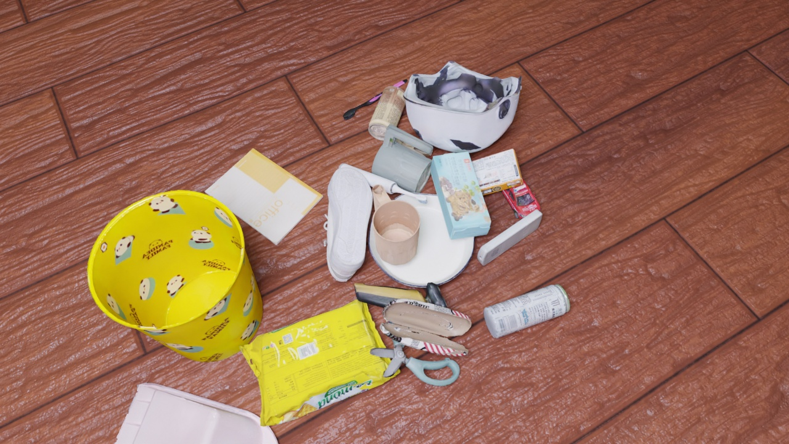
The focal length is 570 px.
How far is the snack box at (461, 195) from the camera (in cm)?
109.6
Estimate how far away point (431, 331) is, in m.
0.928
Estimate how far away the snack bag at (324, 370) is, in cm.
98.2
